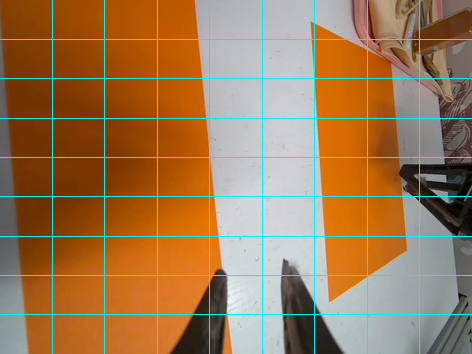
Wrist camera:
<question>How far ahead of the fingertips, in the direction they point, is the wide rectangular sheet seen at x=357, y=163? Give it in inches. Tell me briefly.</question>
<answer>Something like 7.7in.</answer>
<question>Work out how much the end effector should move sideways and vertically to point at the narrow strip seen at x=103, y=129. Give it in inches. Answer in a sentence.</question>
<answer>I'd say 3.6in left and 1.5in up.</answer>
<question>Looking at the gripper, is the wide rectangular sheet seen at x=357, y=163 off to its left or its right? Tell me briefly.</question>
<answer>right</answer>
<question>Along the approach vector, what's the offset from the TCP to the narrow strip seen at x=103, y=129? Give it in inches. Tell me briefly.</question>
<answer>2.5in forward.</answer>
